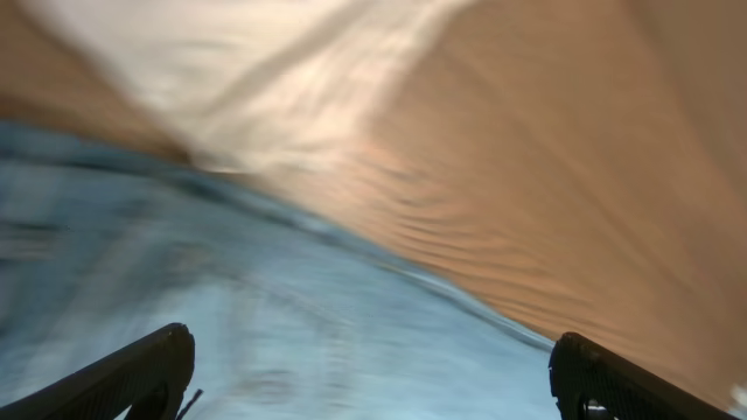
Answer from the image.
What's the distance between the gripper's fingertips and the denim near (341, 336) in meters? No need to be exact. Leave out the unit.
0.19
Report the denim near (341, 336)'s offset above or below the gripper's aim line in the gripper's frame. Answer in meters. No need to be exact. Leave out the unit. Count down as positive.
0.13
